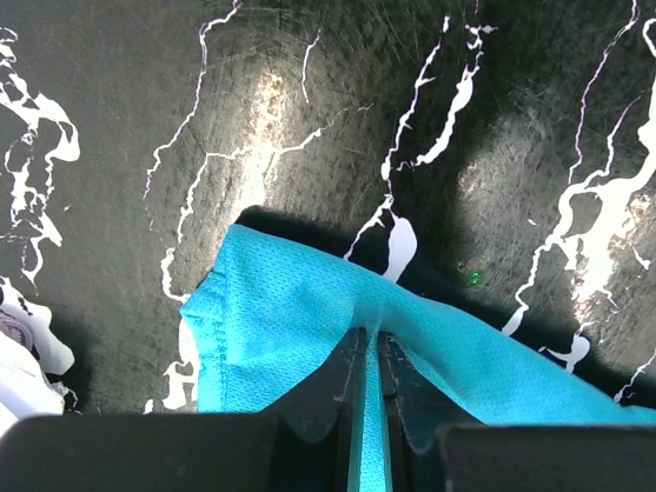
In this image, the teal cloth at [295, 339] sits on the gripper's left.
